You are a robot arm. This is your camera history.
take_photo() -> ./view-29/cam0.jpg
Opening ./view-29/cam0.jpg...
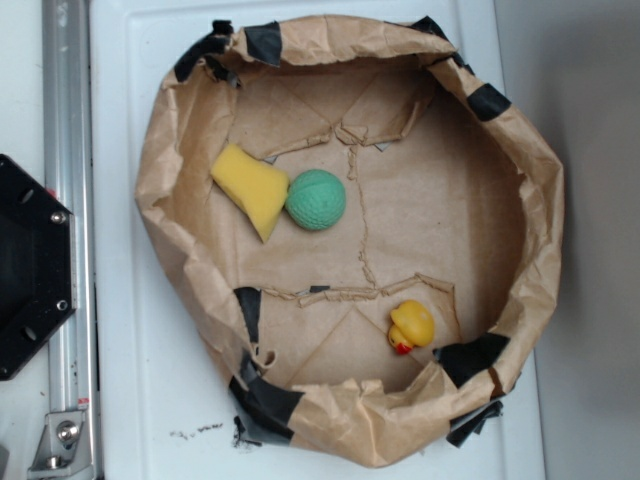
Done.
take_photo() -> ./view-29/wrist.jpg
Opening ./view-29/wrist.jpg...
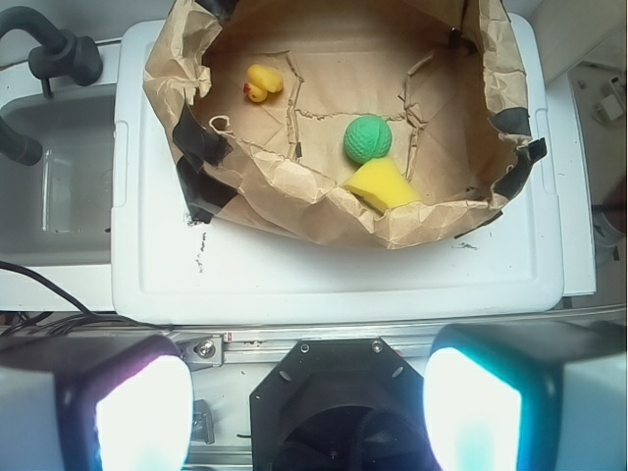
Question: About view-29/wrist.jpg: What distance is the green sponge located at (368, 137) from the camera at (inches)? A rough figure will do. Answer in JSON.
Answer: {"result_in": 10}

